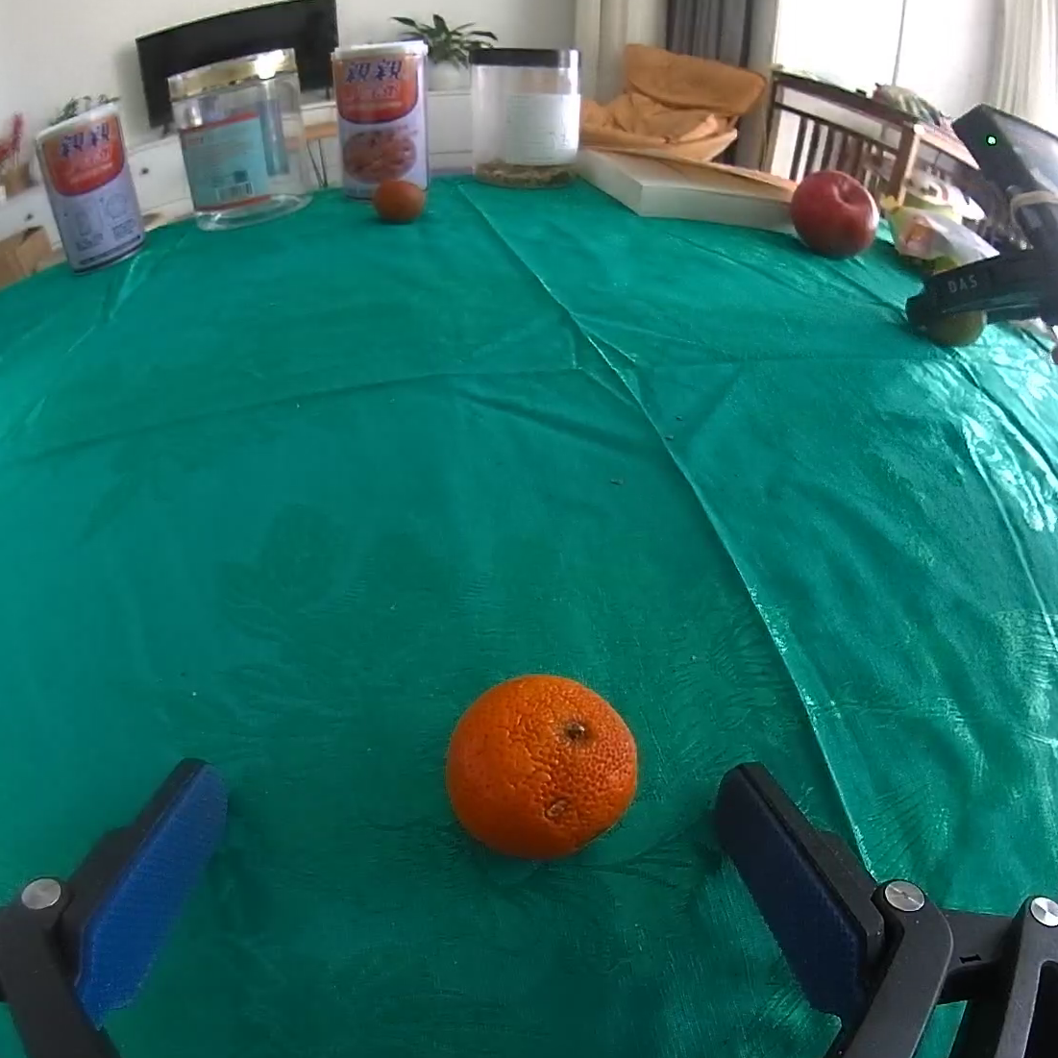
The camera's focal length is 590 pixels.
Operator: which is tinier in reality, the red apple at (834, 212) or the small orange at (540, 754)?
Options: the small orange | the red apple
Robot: the small orange
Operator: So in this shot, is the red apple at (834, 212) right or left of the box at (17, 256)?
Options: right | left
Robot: right
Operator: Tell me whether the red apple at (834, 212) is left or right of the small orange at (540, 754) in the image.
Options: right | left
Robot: right
